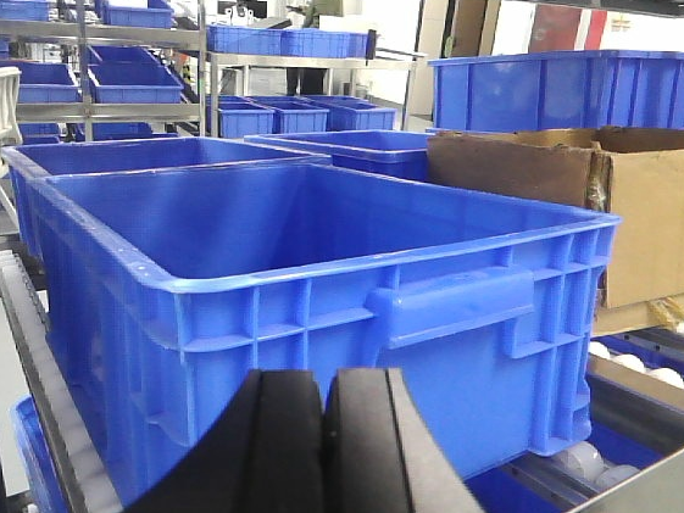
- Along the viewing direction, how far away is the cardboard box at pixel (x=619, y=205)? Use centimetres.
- ~59.4 centimetres
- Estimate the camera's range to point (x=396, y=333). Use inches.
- ~11.8 inches
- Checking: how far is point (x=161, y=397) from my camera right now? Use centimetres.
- ~28.0 centimetres
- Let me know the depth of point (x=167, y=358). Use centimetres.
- ~26.2 centimetres
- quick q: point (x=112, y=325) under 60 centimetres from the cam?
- yes
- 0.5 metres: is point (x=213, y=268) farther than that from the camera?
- yes
